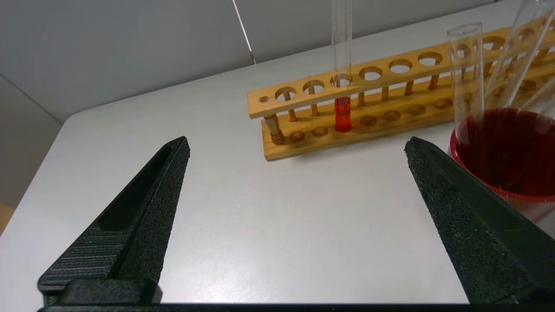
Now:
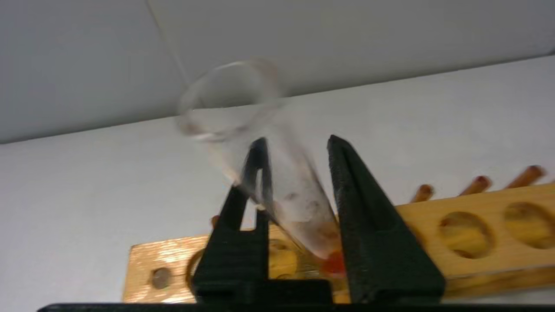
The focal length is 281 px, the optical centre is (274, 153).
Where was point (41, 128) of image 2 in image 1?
[145, 88]
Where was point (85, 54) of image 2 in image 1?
[181, 31]
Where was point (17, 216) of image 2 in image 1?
[144, 133]
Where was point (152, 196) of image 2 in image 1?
[226, 112]
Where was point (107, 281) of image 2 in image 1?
[208, 151]
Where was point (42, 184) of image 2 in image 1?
[154, 116]
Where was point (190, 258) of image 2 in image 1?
[266, 94]
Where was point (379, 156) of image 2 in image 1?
hidden
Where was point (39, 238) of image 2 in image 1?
[162, 140]
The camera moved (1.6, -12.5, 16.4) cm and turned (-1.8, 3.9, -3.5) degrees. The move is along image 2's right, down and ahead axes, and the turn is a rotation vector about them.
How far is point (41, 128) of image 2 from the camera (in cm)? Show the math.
Same point in image 1: (145, 88)
Lens distortion: small
With the camera's turn undone = (145, 88) rotated by (1.8, -3.9, 3.5) degrees = (125, 68)
Disparity in x = 125 - 41 = 84 px
Pixels from centre = 125 - 274 = -149 px
Depth = (focal length · move right - pixels from centre · move ahead) / disparity = (281 · 1.6 - (-149) · 16.4) / 84 = (449.6 - (-2443.6)) / 84 = 2893.2 / 84 = 34.4 cm
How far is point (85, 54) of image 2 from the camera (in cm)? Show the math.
Same point in image 1: (181, 31)
Lens distortion: small
With the camera's turn undone = (181, 31) rotated by (1.8, -3.9, 3.5) degrees = (166, 11)
Disparity in x = 166 - 85 = 81 px
Pixels from centre = 166 - 274 = -108 px
Depth = (focal length · move right - pixels from centre · move ahead) / disparity = (281 · 1.6 - (-108) · 16.4) / 81 = (449.6 - (-1771.2)) / 81 = 2220.8 / 81 = 27.4 cm
